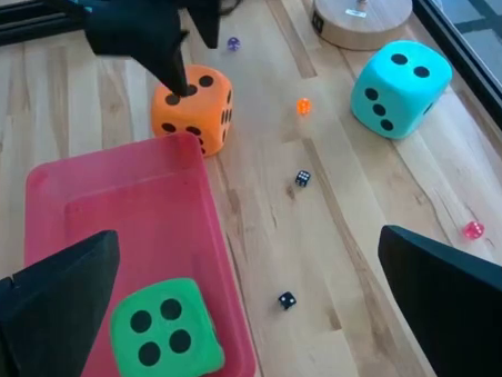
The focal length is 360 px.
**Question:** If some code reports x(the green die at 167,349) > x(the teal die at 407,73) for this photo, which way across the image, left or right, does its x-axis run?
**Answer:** Left

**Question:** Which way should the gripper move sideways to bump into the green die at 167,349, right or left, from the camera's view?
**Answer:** Left

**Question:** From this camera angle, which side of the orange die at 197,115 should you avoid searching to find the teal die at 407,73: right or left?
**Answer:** Left

